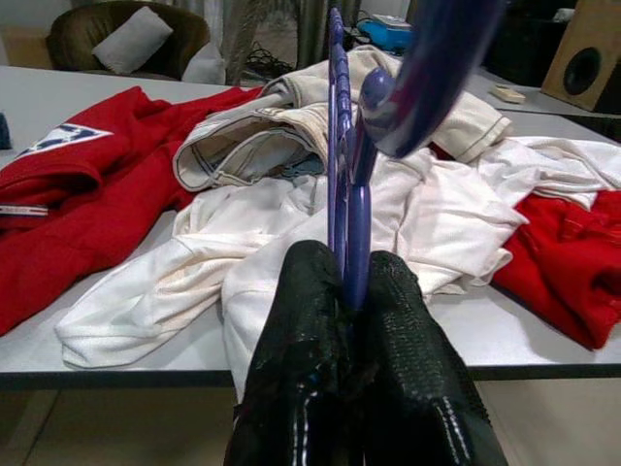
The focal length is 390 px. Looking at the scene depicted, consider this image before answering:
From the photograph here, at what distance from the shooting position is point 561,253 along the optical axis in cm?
31.4

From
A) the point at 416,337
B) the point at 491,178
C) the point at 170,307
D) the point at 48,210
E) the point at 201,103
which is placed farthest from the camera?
the point at 201,103

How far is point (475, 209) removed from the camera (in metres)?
0.342

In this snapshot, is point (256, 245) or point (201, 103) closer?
point (256, 245)

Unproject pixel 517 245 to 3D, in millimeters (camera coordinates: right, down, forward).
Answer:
(180, 13, 346)

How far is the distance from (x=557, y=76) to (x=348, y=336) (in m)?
1.238

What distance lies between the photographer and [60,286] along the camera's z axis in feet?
0.850

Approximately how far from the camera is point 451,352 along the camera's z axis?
0.063m

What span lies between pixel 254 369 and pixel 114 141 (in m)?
0.402

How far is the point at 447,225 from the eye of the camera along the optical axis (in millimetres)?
324

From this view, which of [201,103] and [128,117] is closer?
[128,117]

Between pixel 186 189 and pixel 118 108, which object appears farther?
pixel 118 108

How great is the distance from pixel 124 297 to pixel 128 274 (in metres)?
0.018

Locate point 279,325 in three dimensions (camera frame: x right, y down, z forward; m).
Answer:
(-0.006, 0.016, 0.066)

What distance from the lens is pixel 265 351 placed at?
0.064 m

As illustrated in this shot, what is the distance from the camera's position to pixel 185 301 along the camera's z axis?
9.78 inches

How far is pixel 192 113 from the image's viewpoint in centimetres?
53.3

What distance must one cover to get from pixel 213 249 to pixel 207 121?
15.2 cm

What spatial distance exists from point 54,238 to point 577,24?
4.027 ft

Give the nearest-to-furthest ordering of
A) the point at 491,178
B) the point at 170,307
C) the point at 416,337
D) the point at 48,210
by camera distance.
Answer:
the point at 416,337, the point at 170,307, the point at 48,210, the point at 491,178

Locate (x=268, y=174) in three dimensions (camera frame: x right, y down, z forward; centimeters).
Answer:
(-4.3, -5.4, 38.2)

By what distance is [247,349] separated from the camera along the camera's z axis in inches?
8.96

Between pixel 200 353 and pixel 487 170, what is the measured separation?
35.4 centimetres
